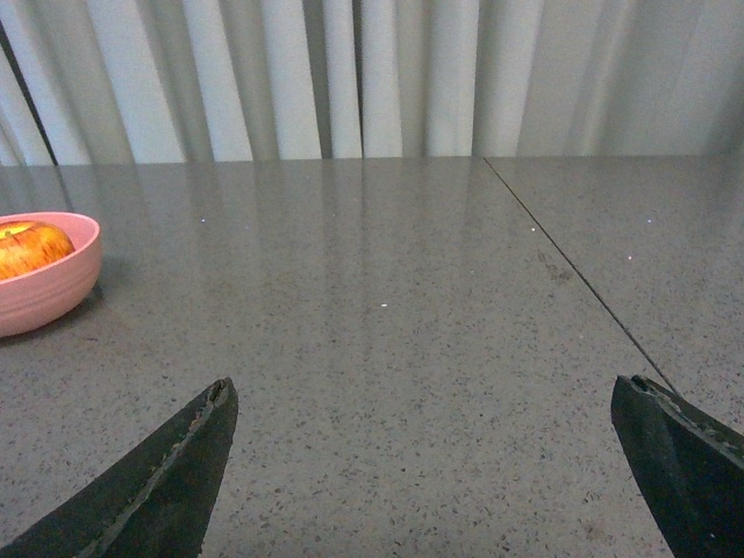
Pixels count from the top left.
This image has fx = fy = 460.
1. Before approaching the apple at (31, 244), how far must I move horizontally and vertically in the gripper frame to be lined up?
Aligning the claw with the apple at (31, 244) in the end effector's frame takes 25.7 centimetres left and 7.2 centimetres down.
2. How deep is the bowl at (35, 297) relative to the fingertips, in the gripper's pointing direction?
In the gripper's forward direction, the gap from the tips to the bowl at (35, 297) measures 18.7 centimetres.
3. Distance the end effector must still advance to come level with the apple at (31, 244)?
The remaining forward travel before the fingers are even with the apple at (31, 244) is 22.7 centimetres.
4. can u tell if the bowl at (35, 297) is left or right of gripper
The lateral correction needed for the bowl at (35, 297) is to the left.
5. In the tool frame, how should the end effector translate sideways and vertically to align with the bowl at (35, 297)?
In the gripper frame, pointing the fingers straight at the bowl at (35, 297) calls for a shift of 23.6 centimetres left and 9.2 centimetres down.
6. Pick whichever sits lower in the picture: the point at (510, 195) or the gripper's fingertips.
The gripper's fingertips are lower in the picture.
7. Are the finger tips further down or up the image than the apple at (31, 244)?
The finger tips are further down in the image.
